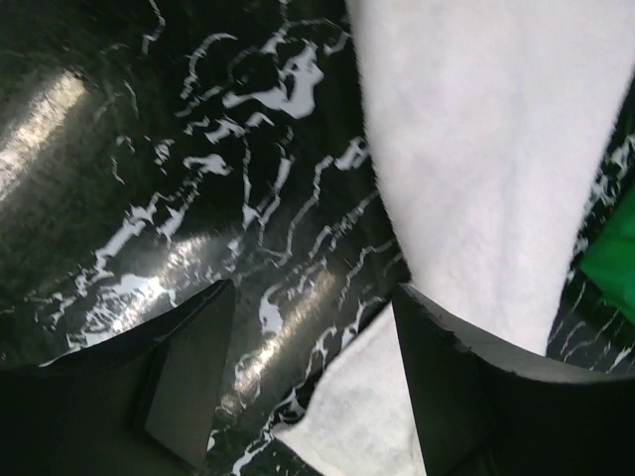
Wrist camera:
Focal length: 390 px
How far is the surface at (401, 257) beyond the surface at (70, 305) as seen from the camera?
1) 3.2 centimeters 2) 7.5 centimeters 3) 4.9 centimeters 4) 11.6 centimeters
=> 2
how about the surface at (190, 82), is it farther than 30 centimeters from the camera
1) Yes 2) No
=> 2
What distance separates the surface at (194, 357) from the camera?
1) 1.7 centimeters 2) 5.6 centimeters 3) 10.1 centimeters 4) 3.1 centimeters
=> 3
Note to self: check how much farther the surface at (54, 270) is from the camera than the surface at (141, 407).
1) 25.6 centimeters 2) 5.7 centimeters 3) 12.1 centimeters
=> 3
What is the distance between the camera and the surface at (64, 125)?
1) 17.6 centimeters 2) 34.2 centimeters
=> 1
